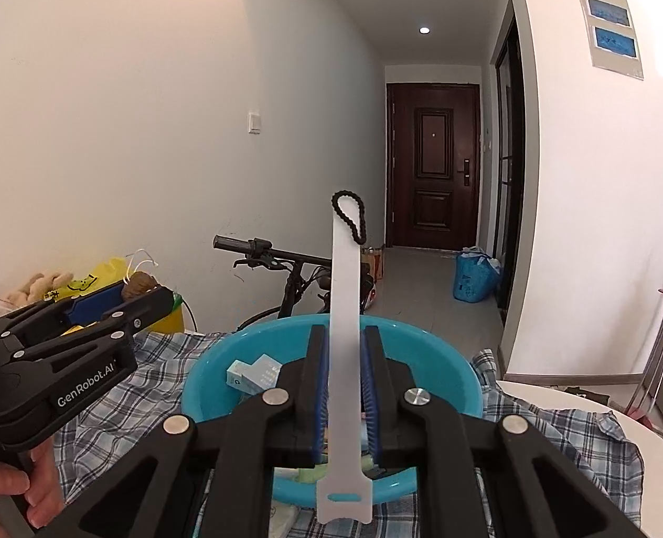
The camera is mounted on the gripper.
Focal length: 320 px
Operator: So how far is the spot at pixel 102,388 from the long white shoehorn near 344,320? In m, please.
Robot: about 0.112 meters
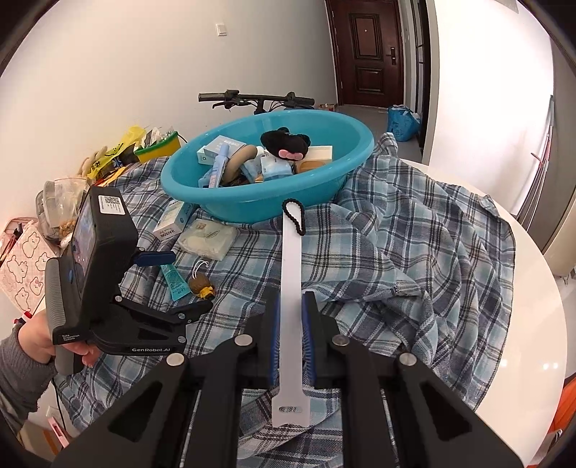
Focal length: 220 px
Operator: So how far is the white flat strip near 291,288 from the spot at pixel 180,338? In m, please.
Robot: about 0.116 meters
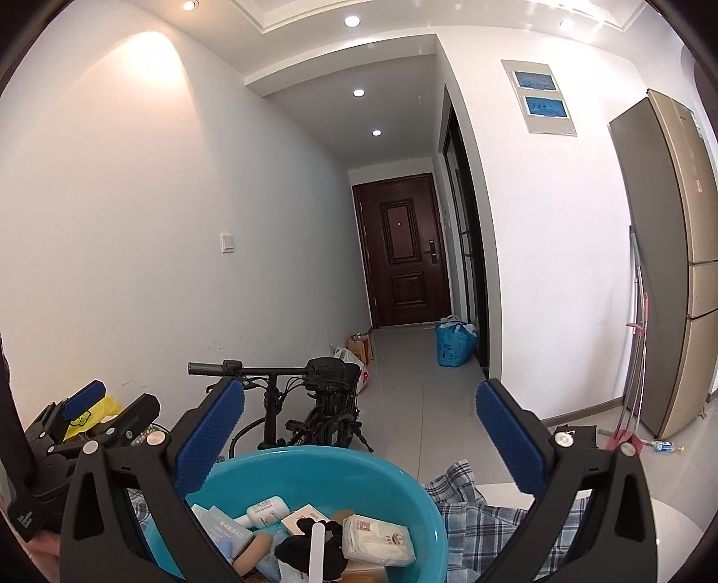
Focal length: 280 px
Operator: So how far is the blue plaid cloth near 471,502 from the white bottle near 267,511? In m, please.
Robot: about 0.287 meters
